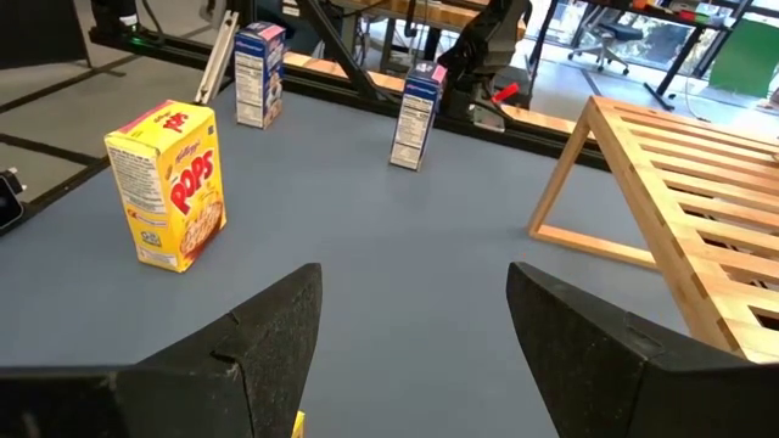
**Distance between end-effector fingertips and the yellow box near [163, 147]? I need it in cm.**
23.1 centimeters

